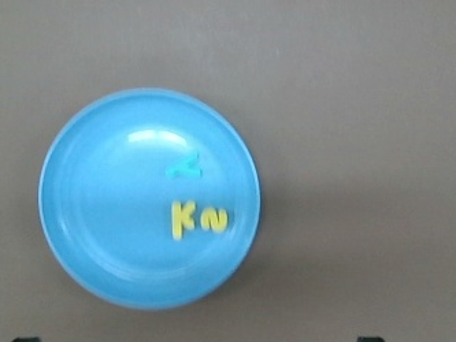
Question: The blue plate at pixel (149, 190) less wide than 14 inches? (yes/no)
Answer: Yes.

